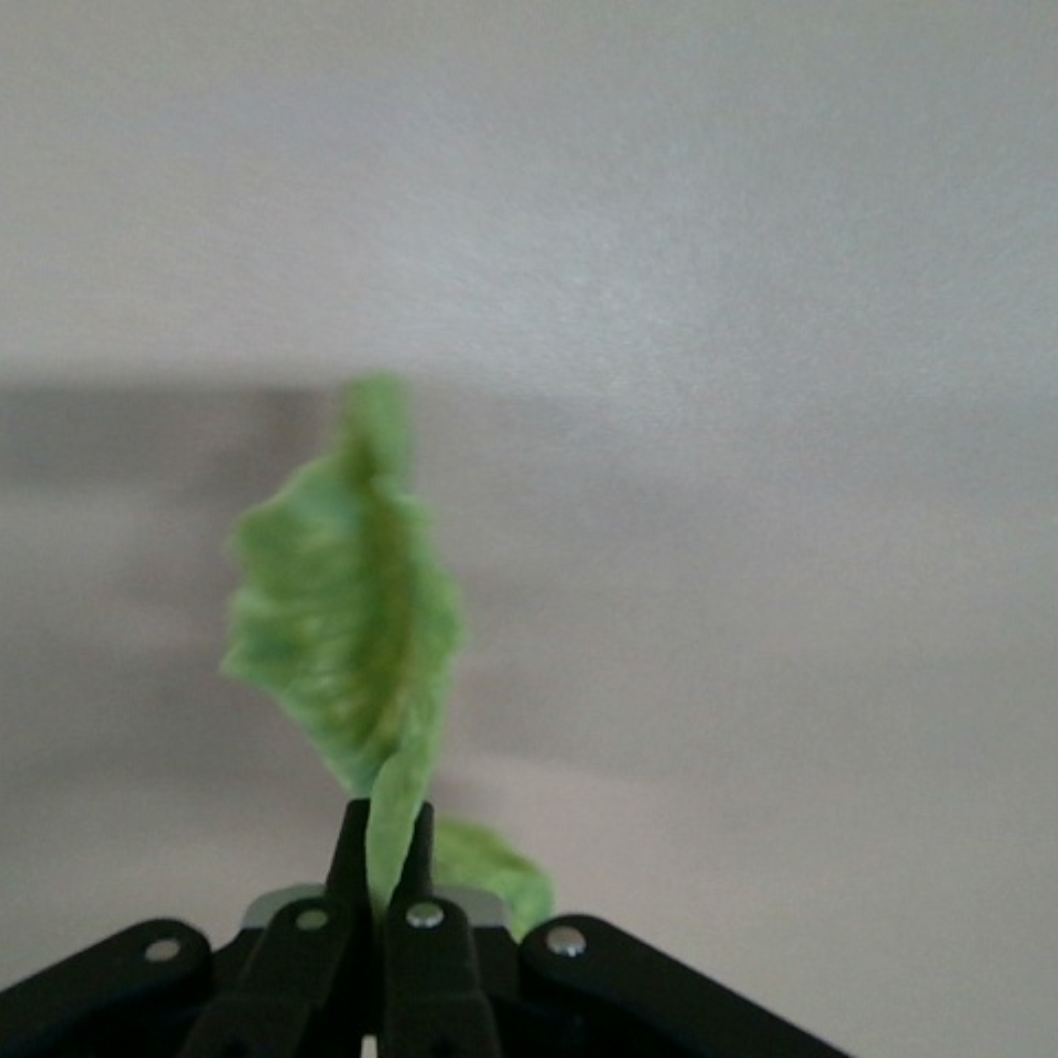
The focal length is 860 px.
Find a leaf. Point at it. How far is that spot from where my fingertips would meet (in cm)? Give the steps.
Where the fingertips would meet: at (390, 843), depth ~ 16.4 cm
Leaf: at (344, 611), depth ~ 16.5 cm
Ahead = object depth - fingertip depth = 16.5 - 16.4 = 0.1 cm
Right of the fingertips ~ -0.9 cm
Down from the fingertips ~ -4.4 cm
Straight-line distance = sqrt(ahead**2 + right**2 + down**2) = sqrt(0.1**2 + (-0.9)**2 + (-4.4)**2) = 4.5 cm
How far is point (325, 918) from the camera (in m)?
0.117
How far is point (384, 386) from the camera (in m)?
0.206
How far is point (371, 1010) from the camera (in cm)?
12.1
